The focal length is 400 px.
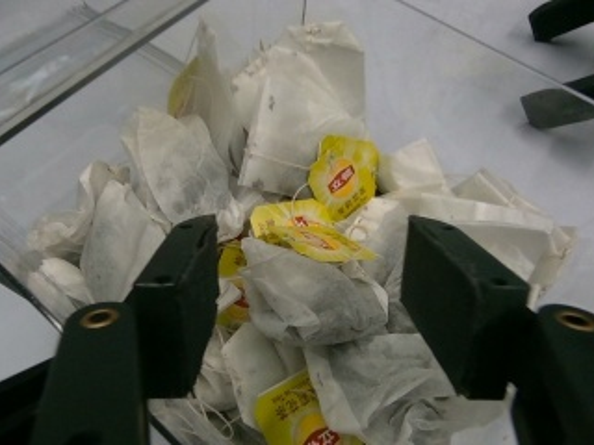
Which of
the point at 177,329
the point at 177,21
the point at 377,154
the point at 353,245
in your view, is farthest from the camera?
the point at 177,21

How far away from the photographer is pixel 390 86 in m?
0.27

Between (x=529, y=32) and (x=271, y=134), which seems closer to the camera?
(x=271, y=134)

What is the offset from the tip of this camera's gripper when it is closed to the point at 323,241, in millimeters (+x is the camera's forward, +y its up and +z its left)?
(21, 1, -6)

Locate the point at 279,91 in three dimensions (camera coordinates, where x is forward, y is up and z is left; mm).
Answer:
(147, 48, 7)

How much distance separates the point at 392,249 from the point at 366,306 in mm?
36

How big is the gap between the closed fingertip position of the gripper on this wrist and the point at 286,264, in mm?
7

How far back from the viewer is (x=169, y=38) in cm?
27.0

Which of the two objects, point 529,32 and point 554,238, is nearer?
point 554,238

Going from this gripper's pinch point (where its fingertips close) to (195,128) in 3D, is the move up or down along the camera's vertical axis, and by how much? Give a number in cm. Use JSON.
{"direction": "up", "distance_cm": 4.4}

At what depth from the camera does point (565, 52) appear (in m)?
0.30

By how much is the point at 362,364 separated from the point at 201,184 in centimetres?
8.0

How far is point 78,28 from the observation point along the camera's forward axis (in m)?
0.27

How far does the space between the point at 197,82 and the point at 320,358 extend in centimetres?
10.7

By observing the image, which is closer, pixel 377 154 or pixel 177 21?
pixel 377 154

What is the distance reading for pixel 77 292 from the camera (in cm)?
14.2

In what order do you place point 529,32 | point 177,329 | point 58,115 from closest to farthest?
point 177,329
point 58,115
point 529,32

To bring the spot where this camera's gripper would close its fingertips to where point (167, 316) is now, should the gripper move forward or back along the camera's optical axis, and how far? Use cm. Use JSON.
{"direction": "back", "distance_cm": 4.4}

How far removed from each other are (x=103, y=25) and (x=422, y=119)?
0.740ft

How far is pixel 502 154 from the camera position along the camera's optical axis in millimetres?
246

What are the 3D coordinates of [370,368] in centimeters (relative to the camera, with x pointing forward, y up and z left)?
(11.9, -4.3, -2.1)

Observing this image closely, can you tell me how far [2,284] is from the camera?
18.1 centimetres

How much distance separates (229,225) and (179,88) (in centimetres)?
5.6

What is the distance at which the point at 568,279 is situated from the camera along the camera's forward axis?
209 mm

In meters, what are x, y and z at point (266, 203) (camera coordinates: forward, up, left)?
(0.152, 0.007, 0.012)

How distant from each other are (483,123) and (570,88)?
46 mm

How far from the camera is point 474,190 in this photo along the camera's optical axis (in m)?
0.15
